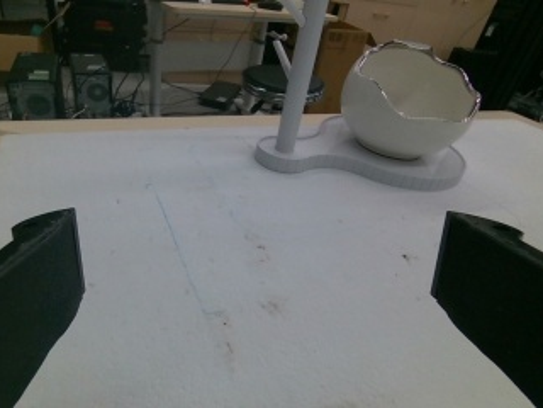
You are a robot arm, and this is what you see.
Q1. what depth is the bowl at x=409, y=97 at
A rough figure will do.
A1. about 43 centimeters

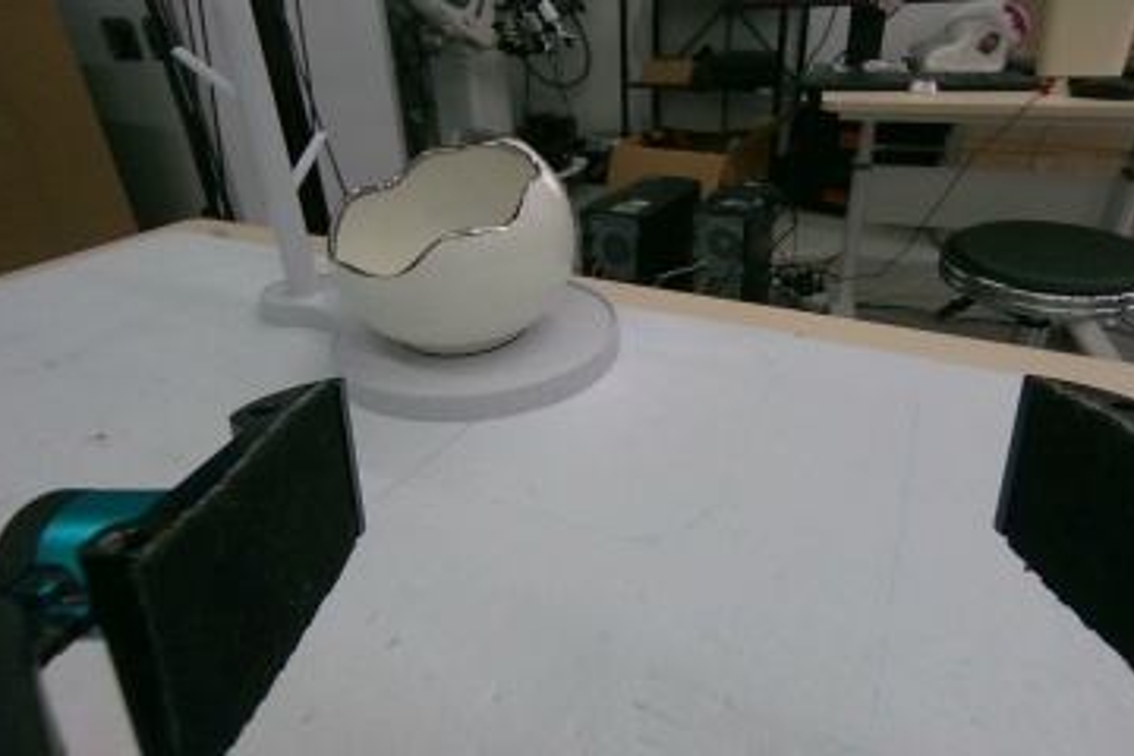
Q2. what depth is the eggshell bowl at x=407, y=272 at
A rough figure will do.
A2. about 32 centimeters

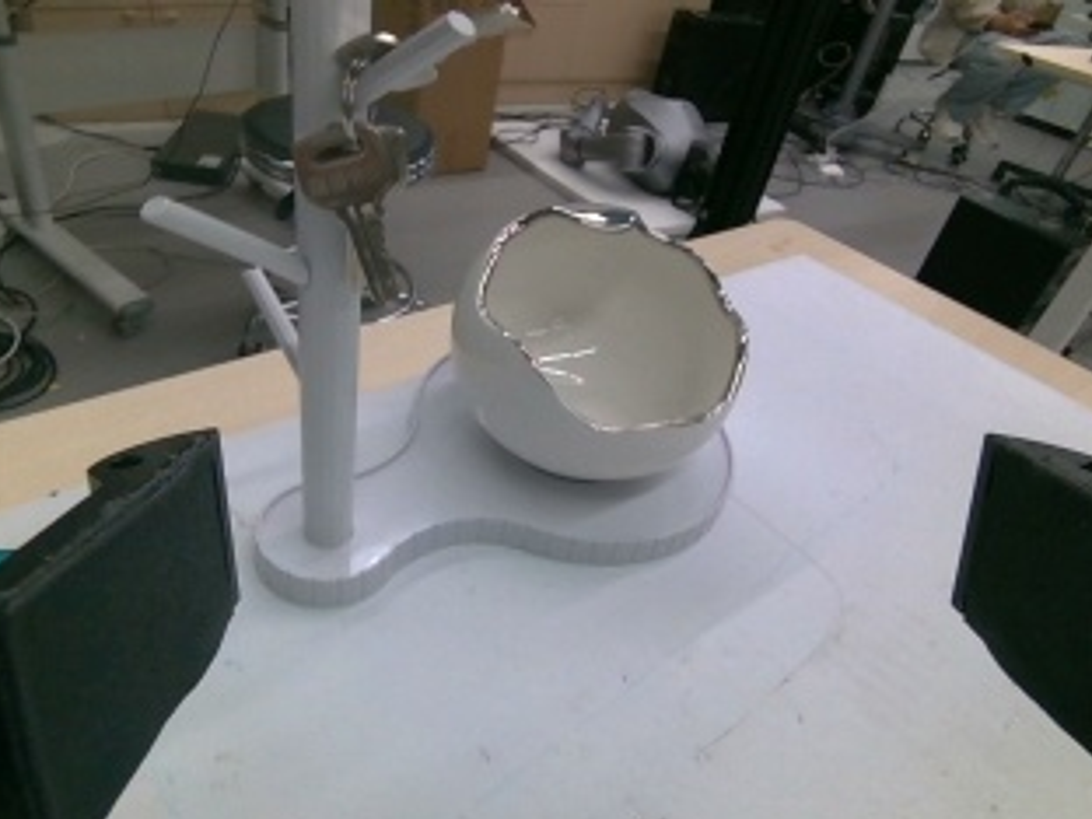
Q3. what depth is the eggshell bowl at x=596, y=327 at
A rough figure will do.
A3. about 39 centimeters

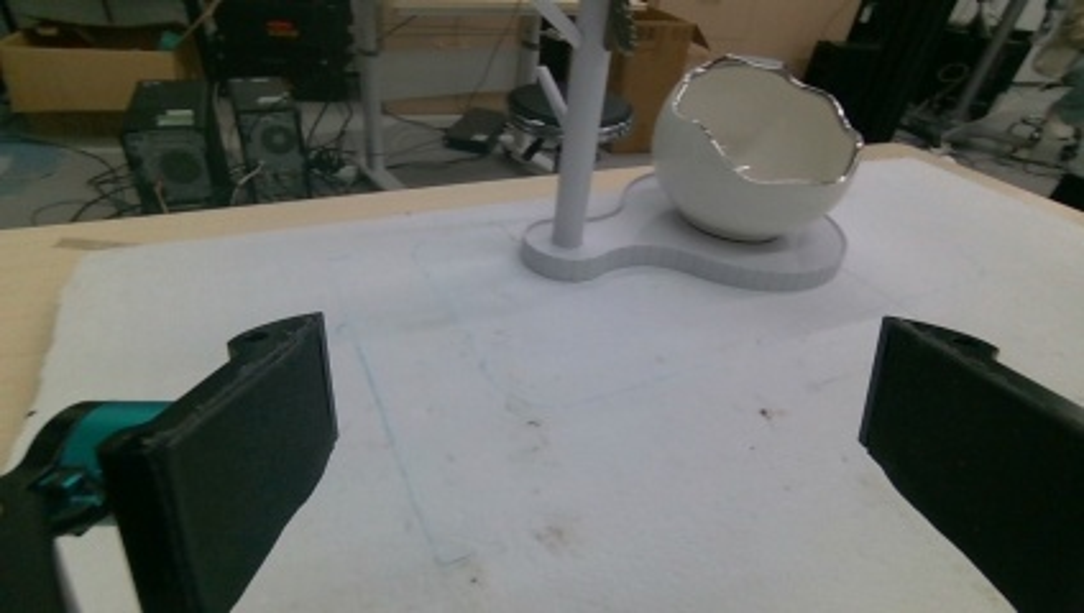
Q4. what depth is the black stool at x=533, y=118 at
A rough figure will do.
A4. about 126 centimeters

